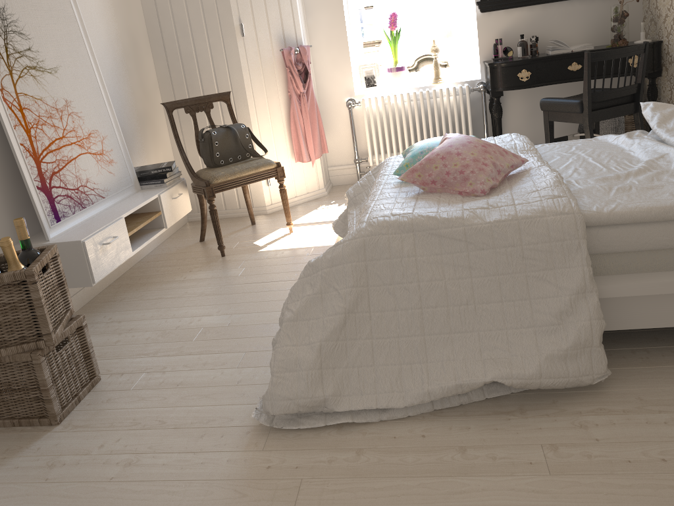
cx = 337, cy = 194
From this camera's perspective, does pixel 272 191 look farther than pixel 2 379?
Yes

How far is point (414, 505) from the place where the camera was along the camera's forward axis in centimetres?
139

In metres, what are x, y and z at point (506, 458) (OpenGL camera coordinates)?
(0.44, -0.68, -1.49)

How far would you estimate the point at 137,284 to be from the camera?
3.10 meters

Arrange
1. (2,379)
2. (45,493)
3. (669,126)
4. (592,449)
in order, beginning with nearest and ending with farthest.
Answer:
(592,449)
(45,493)
(2,379)
(669,126)

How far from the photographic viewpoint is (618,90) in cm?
333

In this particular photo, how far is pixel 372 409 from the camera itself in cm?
172

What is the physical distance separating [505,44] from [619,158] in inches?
82.4

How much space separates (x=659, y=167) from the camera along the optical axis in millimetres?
2125

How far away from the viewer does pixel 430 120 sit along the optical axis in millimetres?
4286

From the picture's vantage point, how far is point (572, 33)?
4149 mm

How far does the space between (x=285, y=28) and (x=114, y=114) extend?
142cm

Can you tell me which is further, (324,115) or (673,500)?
(324,115)

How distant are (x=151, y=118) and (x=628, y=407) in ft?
10.6

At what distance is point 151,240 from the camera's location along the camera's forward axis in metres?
3.02

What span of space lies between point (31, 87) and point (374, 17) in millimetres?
2725

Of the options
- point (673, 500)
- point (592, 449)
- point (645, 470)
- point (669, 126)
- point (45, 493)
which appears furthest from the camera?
point (669, 126)

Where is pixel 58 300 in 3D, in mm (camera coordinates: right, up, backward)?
(-972, -368, -2026)

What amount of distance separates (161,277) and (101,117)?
91 cm

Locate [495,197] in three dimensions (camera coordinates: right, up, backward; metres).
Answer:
(0.53, -0.01, -1.93)

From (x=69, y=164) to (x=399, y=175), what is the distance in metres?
1.56

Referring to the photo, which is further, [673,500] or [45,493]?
[45,493]

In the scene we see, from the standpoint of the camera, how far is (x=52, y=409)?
190 cm
